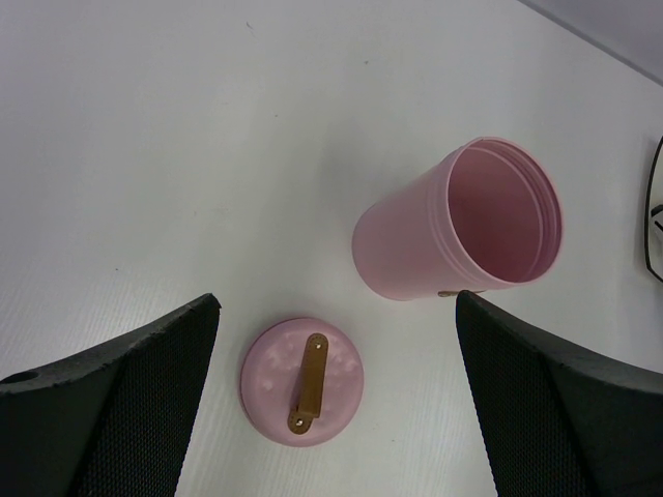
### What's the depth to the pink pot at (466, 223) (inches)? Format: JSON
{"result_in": 15.2}

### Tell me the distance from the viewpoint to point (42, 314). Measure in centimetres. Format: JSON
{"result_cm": 30.9}

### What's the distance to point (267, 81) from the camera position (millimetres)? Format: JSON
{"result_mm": 405}

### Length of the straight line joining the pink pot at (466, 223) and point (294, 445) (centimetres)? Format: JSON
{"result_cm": 25.2}

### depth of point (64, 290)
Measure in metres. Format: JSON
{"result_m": 0.316}

